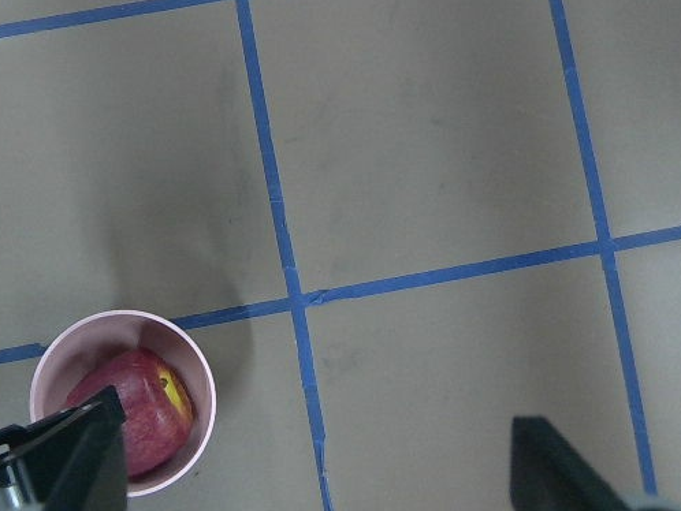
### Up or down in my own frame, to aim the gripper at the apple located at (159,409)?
down

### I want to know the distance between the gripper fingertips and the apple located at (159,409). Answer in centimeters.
26.4

